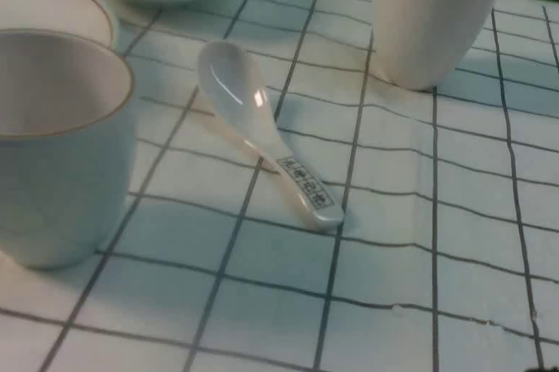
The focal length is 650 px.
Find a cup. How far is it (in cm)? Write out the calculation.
Position in the image: (20, 92)
Edges: (17, 29), (23, 265)
Apparent size = √((23 - 17)² + (265 - 29)²) = 236 px
True size ≈ 9.1 cm
Distance = focal length × true size / apparent size = 650 × 9.1 / 236 = 25.1 cm
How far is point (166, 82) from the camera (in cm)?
38.2
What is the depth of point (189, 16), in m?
0.444
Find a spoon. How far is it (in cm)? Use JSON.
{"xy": [230, 82], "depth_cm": 36.4}
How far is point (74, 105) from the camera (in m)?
0.264
